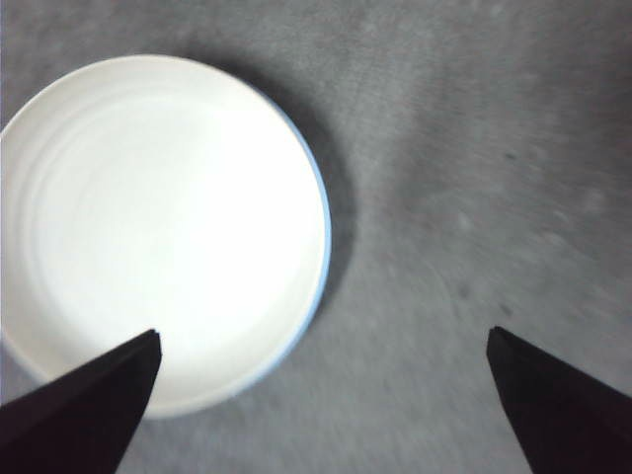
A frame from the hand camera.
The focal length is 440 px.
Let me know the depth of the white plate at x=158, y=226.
27.0 centimeters.

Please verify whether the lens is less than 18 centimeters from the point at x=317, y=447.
No.

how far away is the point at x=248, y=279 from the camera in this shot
26.1 centimeters.

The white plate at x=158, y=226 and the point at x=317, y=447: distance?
16.3 centimeters.

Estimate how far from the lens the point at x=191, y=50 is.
27.8 centimeters.

